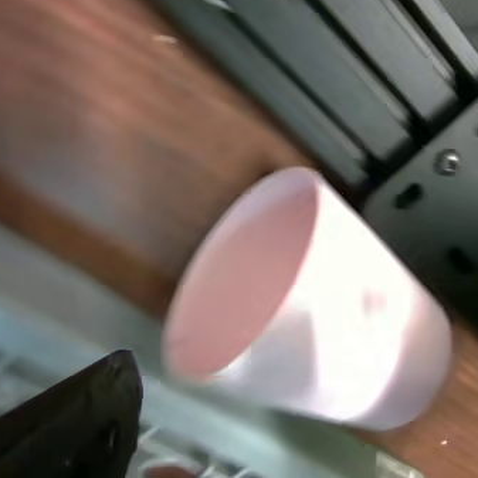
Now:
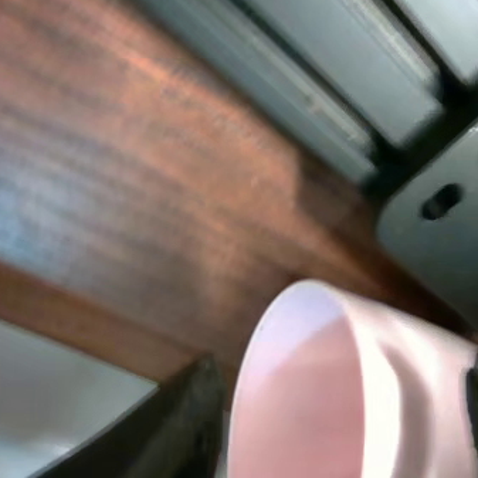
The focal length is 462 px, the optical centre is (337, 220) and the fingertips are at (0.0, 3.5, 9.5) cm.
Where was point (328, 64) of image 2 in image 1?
[336, 106]
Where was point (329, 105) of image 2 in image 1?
[337, 133]
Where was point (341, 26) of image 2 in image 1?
[344, 83]
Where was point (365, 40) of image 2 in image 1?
[360, 92]
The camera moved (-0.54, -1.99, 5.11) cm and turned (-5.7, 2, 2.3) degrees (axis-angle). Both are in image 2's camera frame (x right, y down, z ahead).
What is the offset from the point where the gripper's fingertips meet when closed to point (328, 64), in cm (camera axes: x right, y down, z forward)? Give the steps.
In image 1: (336, 106)
Lens distortion: small
Corrected for the turn = (336, 106) rotated by (5.7, -2, -2.3) degrees = (314, 56)
Parallax in x = 314 - 328 = -14 px
Pixels from centre = 314 - 337 = -23 px
Depth = (focal length * move right - pixels from centre * move ahead) / parallax = (462 * (-0.54) - (-23) * 5.11) / (-14) = (-249.48 - (-117.53)) / (-14) = -131.95 / (-14) = 9.4 cm
Right of the camera = (x - centre x) * depth / focal length = (328 - 337) * 9.4 / 462 = -0.2 cm
Down from the camera = (y - centre y) * depth / focal length = (64 - 220) * 9.4 / 462 = -3.2 cm
From the fingertips = (right, down, depth) - fingertips = (-0.2, -3.2, 9.4) - (0.0, 3.5, 9.5) = (-0.2, -6.7, -0.1) cm
Would closing now pinch that exact spot? no
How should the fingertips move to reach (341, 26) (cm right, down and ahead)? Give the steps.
In image 1: (344, 83)
Lens distortion: small, but the shift is too small to rely on once the turn is undone
Estimated depth ≈ 9.2 cm
Right of the camera = (x - centre x) * depth / focal length = (341 - 337) * 9.2 / 462 = 0.1 cm
Down from the camera = (y - centre y) * depth / focal length = (26 - 220) * 9.2 / 462 = -3.9 cm
From the fingertips = (right, down, depth) - fingertips = (0.1, -3.9, 9.2) - (0.0, 3.5, 9.5) = (0.1, -7.4, -0.3) cm
Would closing now pinch that exact spot? no
